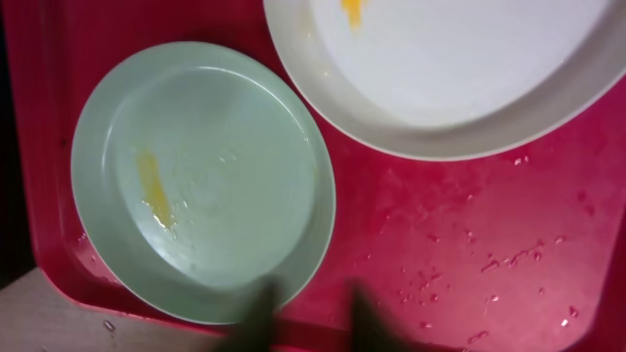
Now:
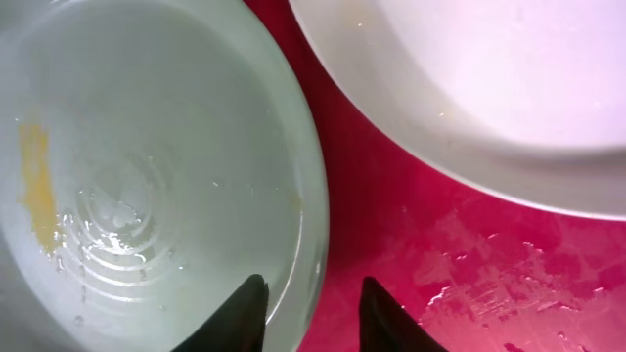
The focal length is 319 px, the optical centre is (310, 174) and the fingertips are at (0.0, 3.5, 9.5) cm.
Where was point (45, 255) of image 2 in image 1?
[165, 231]
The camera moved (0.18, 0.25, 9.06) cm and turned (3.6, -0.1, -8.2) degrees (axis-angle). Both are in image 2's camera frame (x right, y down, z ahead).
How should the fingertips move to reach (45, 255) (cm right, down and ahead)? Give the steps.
Same point in image 1: (165, 231)
Lens distortion: small
Without the rotation = (165, 231) rotated by (-3.6, 0.1, 8.2) degrees = (156, 230)
Parallax in x = 156 - 45 = 111 px
Pixels from centre = 156 - 310 = -154 px
Depth = (focal length × move right - pixels from centre × move ahead) / parallax = (319 × 0.18 - (-154) × 9.06) / 111 = (57.42 - (-1395.24)) / 111 = 1452.66 / 111 = 13.1 cm
Right of the camera = (x - centre x) × depth / focal length = (45 - 310) × 13.1 / 319 = -10.9 cm
Down from the camera = (y - centre y) × depth / focal length = (255 - 174) × 13.1 / 319 = 3.3 cm
From the fingertips = (right, down, depth) - fingertips = (-10.9, 3.3, 13.1) - (0.0, 3.5, 9.5) = (-10.9, -0.2, 3.6) cm
Would the fingertips close on that exact spot? no
